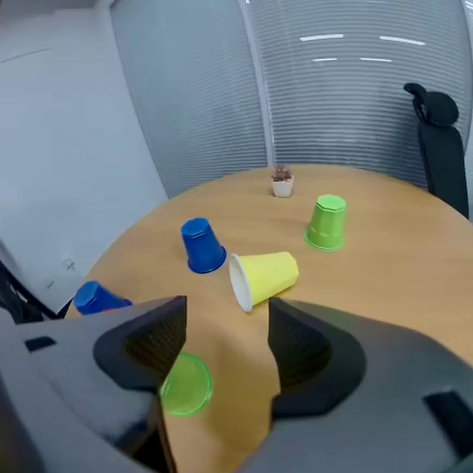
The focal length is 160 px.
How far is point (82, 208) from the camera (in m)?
1.129
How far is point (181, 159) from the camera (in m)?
1.263
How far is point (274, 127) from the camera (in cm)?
79.7
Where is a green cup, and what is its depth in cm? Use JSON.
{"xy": [325, 228], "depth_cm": 23.2}
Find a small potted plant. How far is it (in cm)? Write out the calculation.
Pixel: (283, 180)
Endpoints: (283, 166), (283, 197)
Span in the image = 197 − 166 = 31 px
Physical span ≈ 8.1 cm
Distance from the camera = focal length × physical span ÷ span in the image = 160 × 8.1 ÷ 31 = 41.8 cm
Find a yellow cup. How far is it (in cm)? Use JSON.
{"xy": [261, 275], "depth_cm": 17.3}
